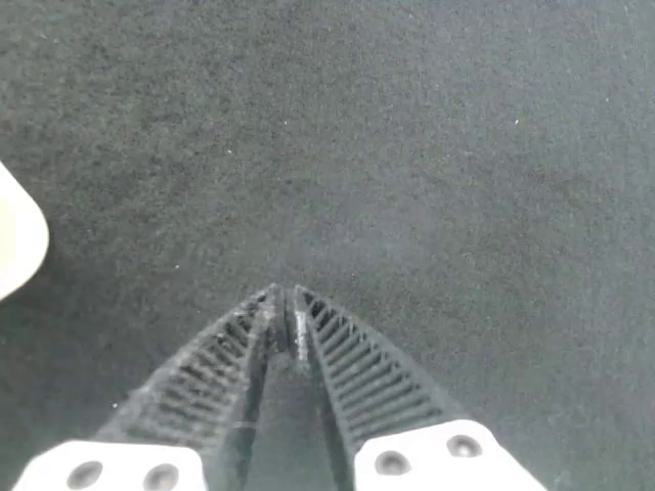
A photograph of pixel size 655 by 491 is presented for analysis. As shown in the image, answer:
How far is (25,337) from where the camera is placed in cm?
13.9

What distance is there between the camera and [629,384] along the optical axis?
0.176 metres

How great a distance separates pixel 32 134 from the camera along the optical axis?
15.1 centimetres

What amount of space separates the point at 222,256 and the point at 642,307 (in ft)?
0.534

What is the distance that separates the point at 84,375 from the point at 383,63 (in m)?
0.151

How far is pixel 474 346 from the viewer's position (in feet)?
0.546

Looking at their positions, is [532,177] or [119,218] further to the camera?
[532,177]

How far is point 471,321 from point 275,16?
0.134m

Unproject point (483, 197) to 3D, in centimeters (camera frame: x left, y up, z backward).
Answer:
(-6.2, 1.5, -17.8)

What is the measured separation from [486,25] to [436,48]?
27 mm

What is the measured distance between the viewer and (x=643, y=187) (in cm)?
19.4

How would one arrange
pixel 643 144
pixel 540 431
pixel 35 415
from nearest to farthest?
pixel 35 415 → pixel 540 431 → pixel 643 144

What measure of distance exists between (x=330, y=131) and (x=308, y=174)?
1.9 cm

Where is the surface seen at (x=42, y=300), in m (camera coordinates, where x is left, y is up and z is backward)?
(0.085, -0.019, -0.142)

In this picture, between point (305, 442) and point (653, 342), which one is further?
point (653, 342)

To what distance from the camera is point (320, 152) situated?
169 mm

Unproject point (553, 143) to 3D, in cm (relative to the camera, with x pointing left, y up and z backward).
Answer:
(-9.4, 3.8, -18.9)

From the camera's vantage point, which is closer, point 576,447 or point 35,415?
point 35,415

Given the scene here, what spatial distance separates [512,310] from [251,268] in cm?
9.7

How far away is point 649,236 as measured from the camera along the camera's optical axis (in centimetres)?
19.0

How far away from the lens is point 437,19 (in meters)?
0.190

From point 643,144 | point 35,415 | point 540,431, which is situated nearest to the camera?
point 35,415

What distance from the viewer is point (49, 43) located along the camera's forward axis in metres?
0.158
